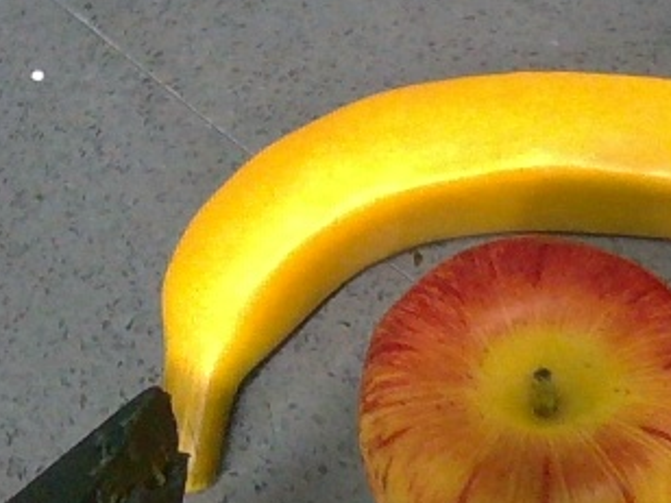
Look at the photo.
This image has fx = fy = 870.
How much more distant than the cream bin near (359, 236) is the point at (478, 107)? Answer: Not in the image.
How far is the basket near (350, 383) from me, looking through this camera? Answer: Not in the image.
